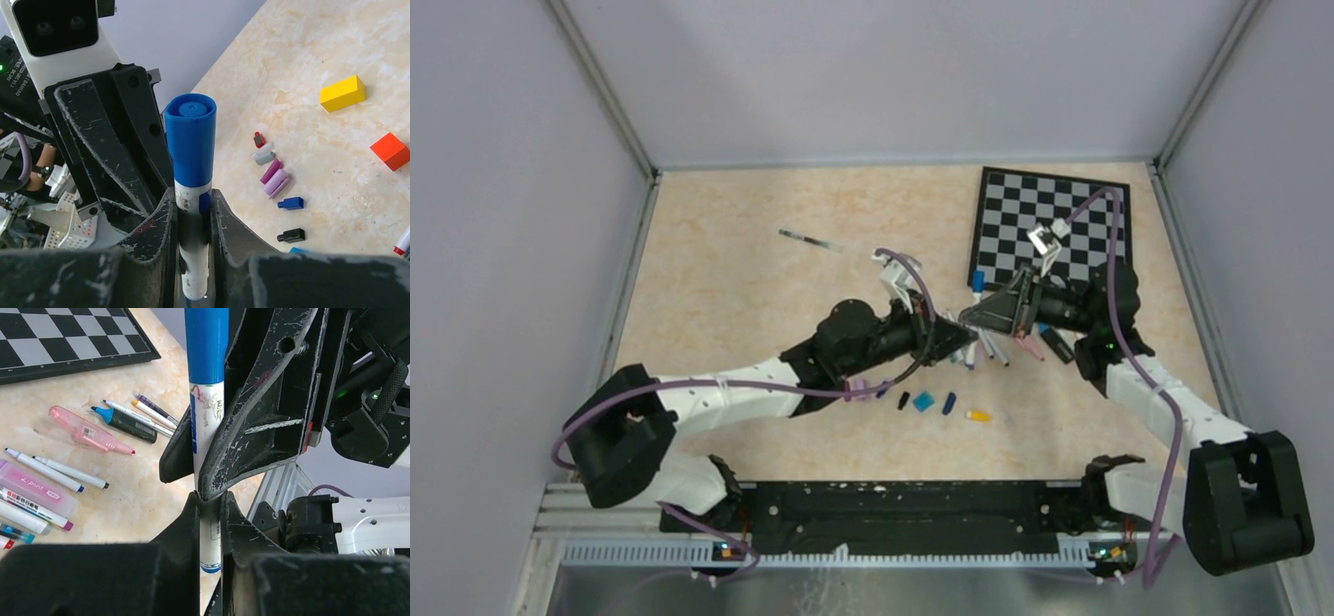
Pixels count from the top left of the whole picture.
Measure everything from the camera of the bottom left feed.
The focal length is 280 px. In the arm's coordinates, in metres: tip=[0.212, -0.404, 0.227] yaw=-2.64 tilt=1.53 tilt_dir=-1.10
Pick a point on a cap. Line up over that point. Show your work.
Cap: at (205, 346)
Where the gripper would land: (78, 577)
Error right in the picture: about -0.050 m, ignoring height (the point only appears right of the landing spot because of the viewpoint)
Error up in the picture: about 0.021 m
Picture right, in the arm's axes = (cos(yaw), sin(yaw)) = (cos(-2.64), sin(-2.64)) = (-0.877, -0.481)
Picture up, in the arm's axes = (-sin(yaw), cos(yaw)) = (0.481, -0.877)
Move = error right * picture right + error up * picture up = -0.050 * (-0.877, -0.481) + 0.021 * (0.481, -0.877) = (0.054, 0.006) m
Goal = tip + move = (0.212, -0.404) + (0.054, 0.006) = (0.266, -0.398) m
Distance to move = sqrt(0.054^2 + 0.006^2) = 0.054 m
Lined up before moving (within 0.02 m)? 0.054 >= 0.02, so no
